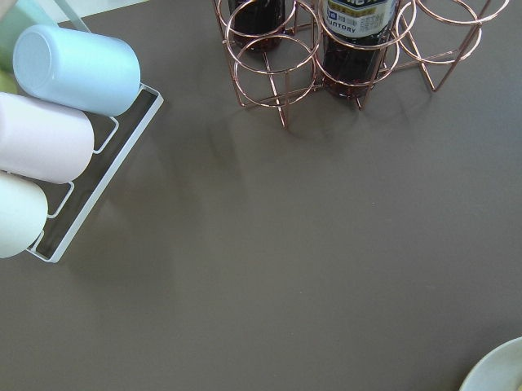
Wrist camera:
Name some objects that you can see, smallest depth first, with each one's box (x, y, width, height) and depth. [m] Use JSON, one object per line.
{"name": "white cup", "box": [0, 92, 94, 91], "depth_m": 0.314}
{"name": "light blue cup", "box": [13, 25, 127, 91], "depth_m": 0.316}
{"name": "white cup", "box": [0, 171, 48, 87], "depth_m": 0.324}
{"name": "dark glass bottle", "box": [323, 0, 76, 99], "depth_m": 0.325}
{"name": "light blue cup", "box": [0, 0, 57, 72], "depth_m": 0.343}
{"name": "white bowl", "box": [460, 337, 62, 54], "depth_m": 0.345}
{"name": "dark glass bottle", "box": [228, 0, 57, 52], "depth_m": 0.405}
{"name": "white metal cup rack", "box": [27, 0, 137, 263], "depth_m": 0.420}
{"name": "white metal cup rack", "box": [211, 0, 299, 129], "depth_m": 0.473}

